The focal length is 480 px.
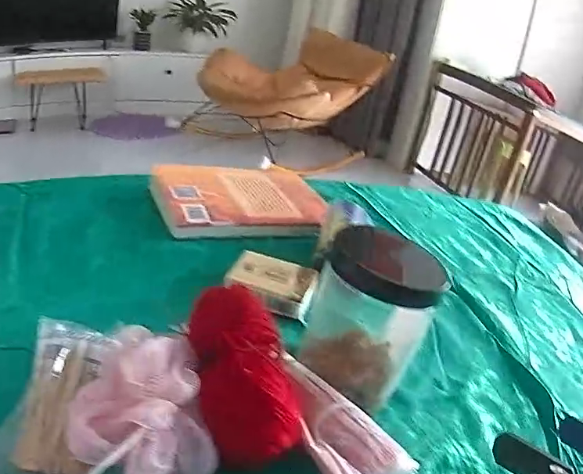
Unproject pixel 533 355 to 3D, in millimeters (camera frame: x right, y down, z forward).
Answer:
(277, 112, 485)

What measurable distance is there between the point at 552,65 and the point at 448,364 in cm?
323.9

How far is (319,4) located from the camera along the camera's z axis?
2.700m

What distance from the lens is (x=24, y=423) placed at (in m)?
0.244

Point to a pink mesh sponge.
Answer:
(141,414)

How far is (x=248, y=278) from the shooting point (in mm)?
424

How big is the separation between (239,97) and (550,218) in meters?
1.375

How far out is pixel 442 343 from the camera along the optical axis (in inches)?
17.75

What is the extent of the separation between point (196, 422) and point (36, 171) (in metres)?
1.962

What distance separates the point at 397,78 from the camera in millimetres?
2640

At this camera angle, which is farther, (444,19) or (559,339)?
(444,19)

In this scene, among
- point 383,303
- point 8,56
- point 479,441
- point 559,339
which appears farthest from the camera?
point 8,56

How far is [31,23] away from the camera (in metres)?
2.329

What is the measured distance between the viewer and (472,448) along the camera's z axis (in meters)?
0.339

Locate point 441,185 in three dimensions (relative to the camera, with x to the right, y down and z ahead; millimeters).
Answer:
(818, -312, 2556)

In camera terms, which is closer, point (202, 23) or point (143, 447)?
point (143, 447)

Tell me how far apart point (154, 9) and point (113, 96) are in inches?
23.80

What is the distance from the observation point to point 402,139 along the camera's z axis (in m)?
2.726

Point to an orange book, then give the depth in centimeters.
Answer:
(235, 199), 56.5 centimeters

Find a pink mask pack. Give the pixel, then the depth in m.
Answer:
(344, 438), 0.282 m

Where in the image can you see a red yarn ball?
[246,375]

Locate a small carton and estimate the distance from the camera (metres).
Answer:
[270, 281], 0.423 metres
